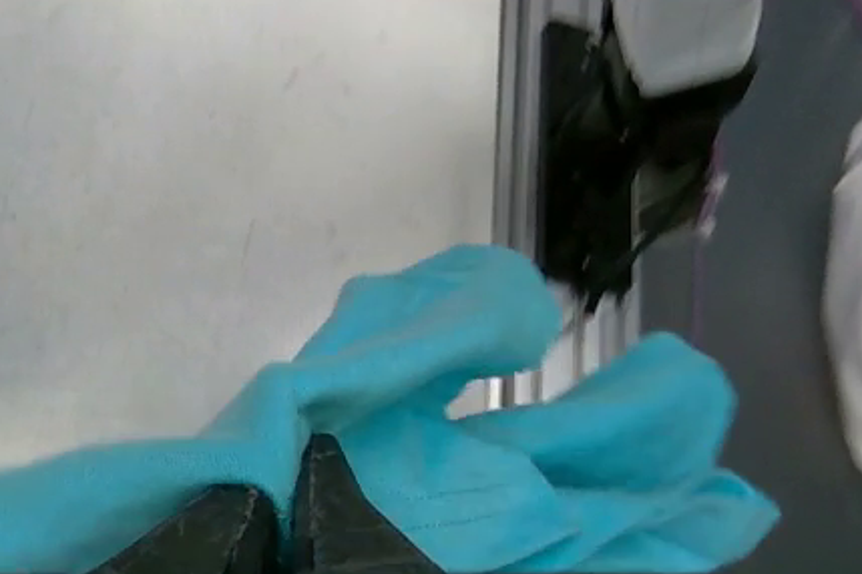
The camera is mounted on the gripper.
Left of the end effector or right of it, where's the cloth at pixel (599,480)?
right

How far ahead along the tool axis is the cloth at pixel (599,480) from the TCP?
about 1.0 cm

